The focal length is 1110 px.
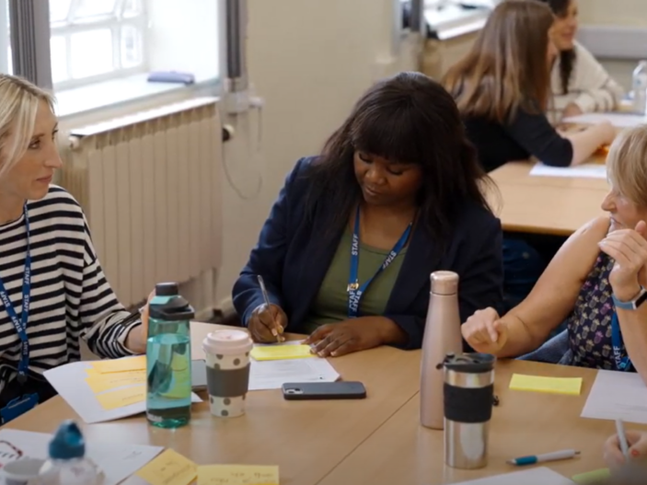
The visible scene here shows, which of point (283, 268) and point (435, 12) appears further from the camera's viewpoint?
point (435, 12)

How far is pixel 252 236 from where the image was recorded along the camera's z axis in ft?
15.3

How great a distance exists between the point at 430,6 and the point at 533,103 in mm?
2743

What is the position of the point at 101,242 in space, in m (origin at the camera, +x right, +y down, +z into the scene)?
(-0.70, 0.00, 3.51)

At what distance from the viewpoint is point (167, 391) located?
185 centimetres

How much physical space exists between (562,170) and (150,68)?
1564mm

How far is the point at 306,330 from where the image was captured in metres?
2.55

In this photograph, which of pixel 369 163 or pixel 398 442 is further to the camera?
pixel 369 163

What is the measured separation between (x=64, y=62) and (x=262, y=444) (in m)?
2.29

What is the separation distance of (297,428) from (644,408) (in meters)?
0.61

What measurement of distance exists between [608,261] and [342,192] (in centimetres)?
62

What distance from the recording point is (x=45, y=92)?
2303 millimetres

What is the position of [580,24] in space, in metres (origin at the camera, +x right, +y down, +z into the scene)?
(1.65, -1.40, 7.15)

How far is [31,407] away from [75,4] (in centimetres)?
192

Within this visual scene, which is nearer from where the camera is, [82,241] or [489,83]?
[82,241]

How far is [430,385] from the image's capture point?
1.83m

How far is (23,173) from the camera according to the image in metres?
2.22

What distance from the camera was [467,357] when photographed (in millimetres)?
1653

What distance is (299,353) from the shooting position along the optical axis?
7.25 feet

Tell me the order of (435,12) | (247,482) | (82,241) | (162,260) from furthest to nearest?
1. (435,12)
2. (162,260)
3. (82,241)
4. (247,482)

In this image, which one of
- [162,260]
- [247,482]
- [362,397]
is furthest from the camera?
[162,260]

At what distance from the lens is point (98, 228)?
11.4ft

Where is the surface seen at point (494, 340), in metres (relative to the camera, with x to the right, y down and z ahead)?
(0.32, 0.18, 2.08)
